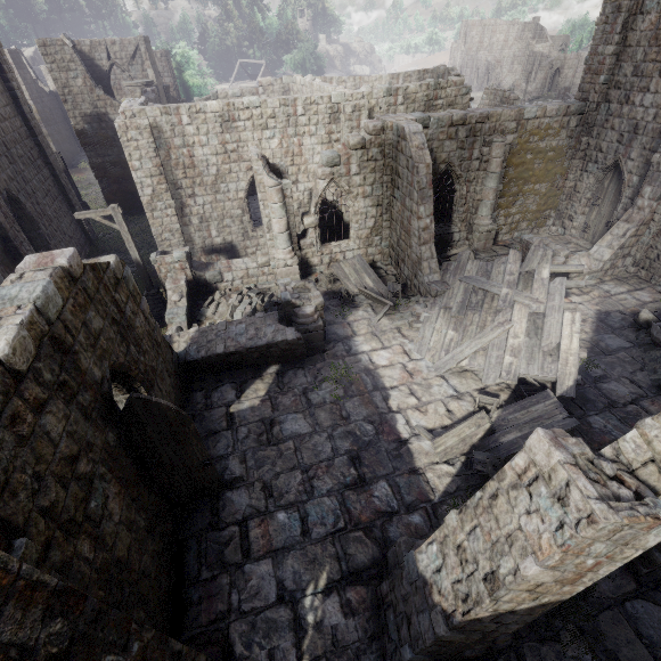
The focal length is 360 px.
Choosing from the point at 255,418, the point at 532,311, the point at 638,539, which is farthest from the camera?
the point at 532,311

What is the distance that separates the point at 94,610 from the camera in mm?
3836

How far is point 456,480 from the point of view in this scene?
8.81 m

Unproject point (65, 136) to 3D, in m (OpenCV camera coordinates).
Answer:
(-30.49, -22.36, 44.18)

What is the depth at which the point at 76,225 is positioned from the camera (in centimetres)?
2248

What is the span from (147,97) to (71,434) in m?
27.6

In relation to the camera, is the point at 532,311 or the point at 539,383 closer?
the point at 539,383

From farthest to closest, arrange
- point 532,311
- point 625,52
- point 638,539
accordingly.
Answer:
point 625,52 → point 532,311 → point 638,539

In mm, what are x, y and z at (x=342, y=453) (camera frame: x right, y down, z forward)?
(336, 3290, 9649)

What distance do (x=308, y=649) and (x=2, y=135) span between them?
22574 mm

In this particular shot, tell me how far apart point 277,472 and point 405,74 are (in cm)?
2850

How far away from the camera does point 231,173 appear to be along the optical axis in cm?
1773

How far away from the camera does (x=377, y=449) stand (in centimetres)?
965

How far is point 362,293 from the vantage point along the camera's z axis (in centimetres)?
1540

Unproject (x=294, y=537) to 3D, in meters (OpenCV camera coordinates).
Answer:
(-0.79, 4.62, 8.01)

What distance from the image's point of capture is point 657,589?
6.74m

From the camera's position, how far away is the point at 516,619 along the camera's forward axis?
17.1 ft

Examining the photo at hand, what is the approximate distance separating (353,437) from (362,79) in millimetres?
25700

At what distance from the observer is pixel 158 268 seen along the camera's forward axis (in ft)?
50.7

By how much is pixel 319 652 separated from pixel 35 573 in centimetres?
534

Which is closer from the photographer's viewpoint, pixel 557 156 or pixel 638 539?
pixel 638 539

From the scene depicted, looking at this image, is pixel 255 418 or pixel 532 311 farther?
pixel 532 311

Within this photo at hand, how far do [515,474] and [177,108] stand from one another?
18.1 meters
